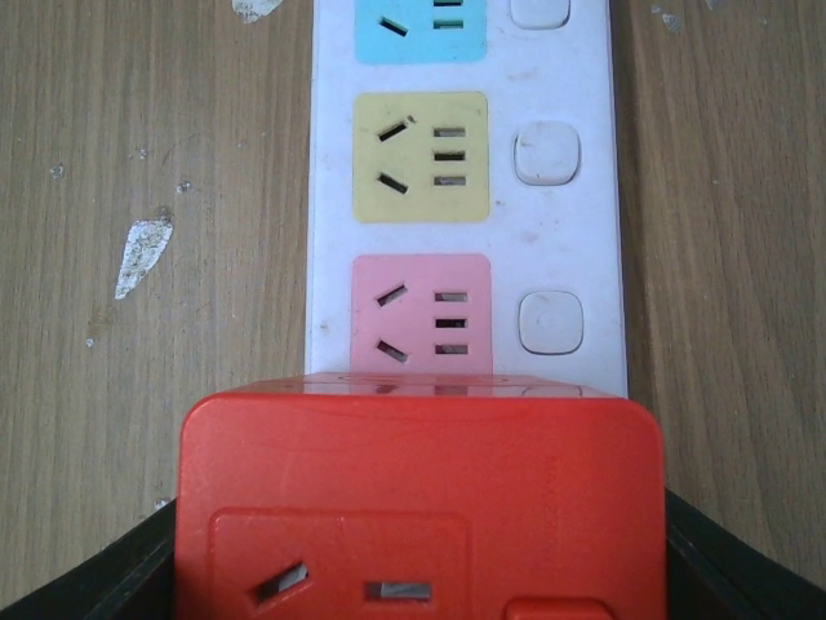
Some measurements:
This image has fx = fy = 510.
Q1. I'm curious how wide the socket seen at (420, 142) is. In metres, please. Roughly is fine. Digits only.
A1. 0.03

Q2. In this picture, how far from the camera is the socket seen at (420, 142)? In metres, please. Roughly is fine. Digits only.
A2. 0.13

